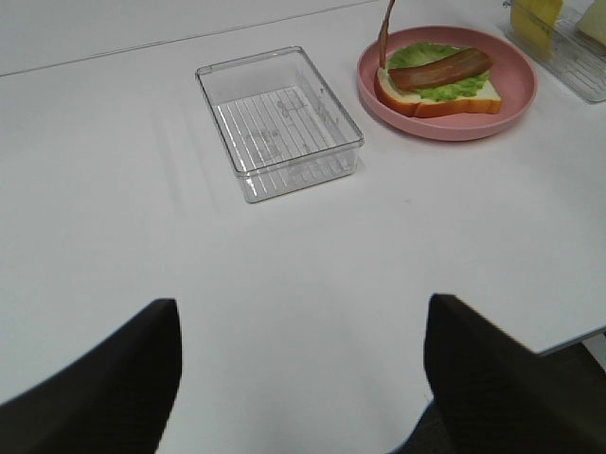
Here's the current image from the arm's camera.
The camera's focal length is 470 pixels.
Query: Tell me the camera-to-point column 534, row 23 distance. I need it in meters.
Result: 0.610 m
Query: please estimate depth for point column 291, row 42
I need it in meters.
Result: 0.674 m
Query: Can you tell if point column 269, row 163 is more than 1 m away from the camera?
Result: no
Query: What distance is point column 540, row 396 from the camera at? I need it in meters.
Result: 0.074 m
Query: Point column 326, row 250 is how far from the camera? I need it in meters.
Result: 0.435 m
